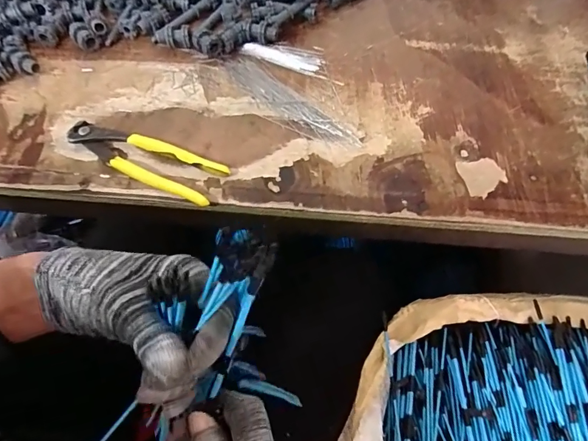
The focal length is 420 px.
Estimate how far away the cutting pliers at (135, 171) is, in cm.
40.5
